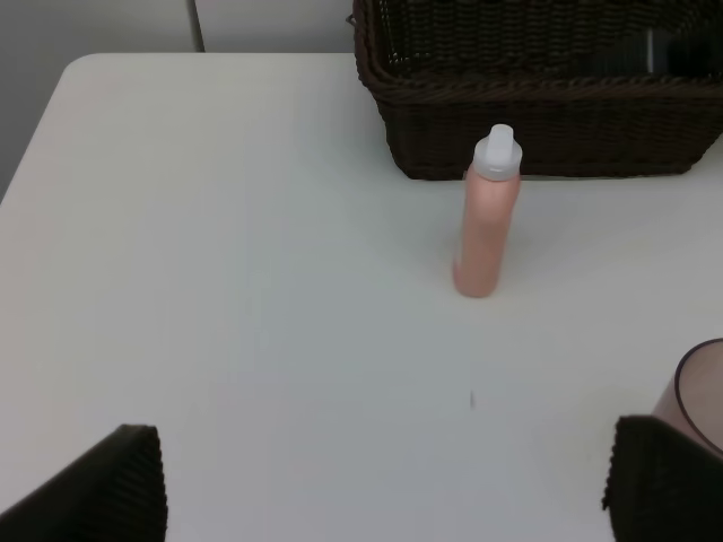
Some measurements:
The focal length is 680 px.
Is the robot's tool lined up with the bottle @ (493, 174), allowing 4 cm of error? No.
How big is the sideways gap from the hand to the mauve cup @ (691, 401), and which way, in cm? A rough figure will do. Best guess: 15 cm right.
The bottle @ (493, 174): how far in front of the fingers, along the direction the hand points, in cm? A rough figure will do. Roughly 28 cm.
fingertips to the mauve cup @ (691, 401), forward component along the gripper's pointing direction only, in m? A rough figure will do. About 0.17 m, forward only.
